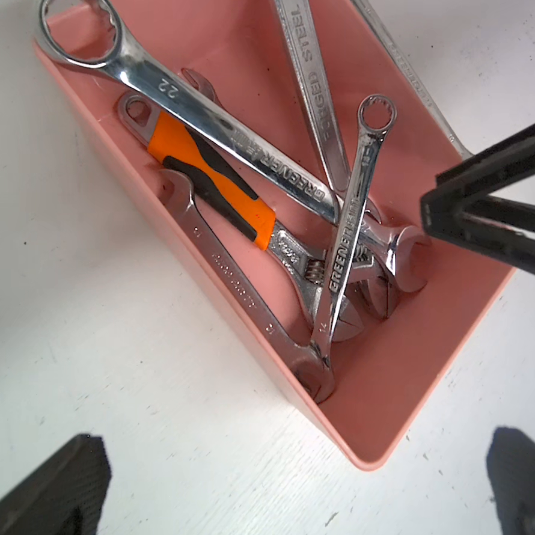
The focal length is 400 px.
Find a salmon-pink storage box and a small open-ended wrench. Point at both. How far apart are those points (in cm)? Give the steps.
Salmon-pink storage box: at (197, 11), depth ≈ 23.9 cm
Small open-ended wrench: at (302, 359), depth ≈ 25.2 cm
Difference across the image ≈ 20.6 cm
Depth difference = 25.2 − 23.9 = 1.3 cm
Straight-line distance = √(difference across the image² + depth difference²) = √(20.6² + 1.3²) = 20.6 cm
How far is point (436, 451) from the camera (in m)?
0.289
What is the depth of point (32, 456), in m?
0.203
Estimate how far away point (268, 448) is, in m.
0.246
